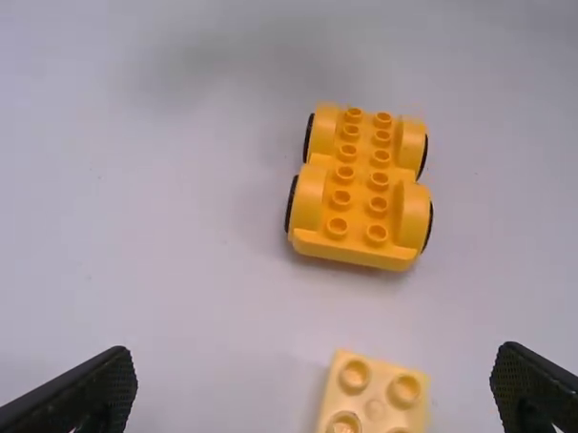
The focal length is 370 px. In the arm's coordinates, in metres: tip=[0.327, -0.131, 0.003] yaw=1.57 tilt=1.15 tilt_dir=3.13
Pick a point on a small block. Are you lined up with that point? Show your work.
Small block: at (372, 409)
Going straight down, the gripper lands at: (310, 413)
Offset right in the image ≈ 0.018 m
Offset up in the image ≈ -0.003 m
Image right, in the arm's axes = (cos(yaw), sin(yaw)) = (cos(1.57), sin(1.57)) = (0.001, 1.000)
Image up, in the arm's axes = (-sin(yaw), cos(yaw)) = (-1.000, 0.001)
Move = offset right × image right + offset up × image up = 0.018 × (0.001, 1.000) + (-0.003) × (-1.000, 0.001) = (0.003, 0.018) m
Target = tip + move = (0.327, -0.131) + (0.003, 0.018) = (0.330, -0.113) m
Length of the move = √(0.003² + 0.018²) = 0.018 m
Lined up (within 0.02 m)? 0.018 < 0.02, so yes
